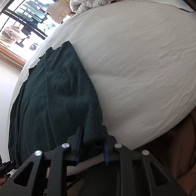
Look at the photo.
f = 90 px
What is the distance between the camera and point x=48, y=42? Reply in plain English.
Close to 65.7 cm.
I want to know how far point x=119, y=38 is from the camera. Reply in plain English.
Approximately 18.1 cm.
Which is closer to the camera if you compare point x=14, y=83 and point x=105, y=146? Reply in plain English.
Point x=105, y=146 is nearer.
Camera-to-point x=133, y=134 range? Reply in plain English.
Its depth is about 9.6 cm.
